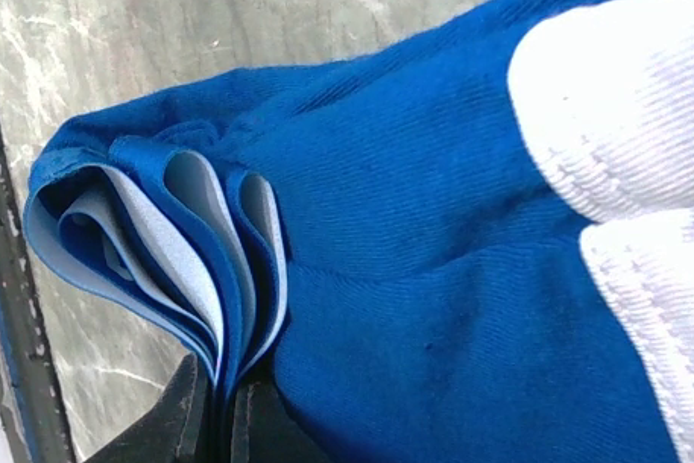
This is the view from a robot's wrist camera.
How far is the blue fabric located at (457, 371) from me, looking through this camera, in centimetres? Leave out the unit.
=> 8.8
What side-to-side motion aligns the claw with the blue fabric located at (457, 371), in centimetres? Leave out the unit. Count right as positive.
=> +3.3
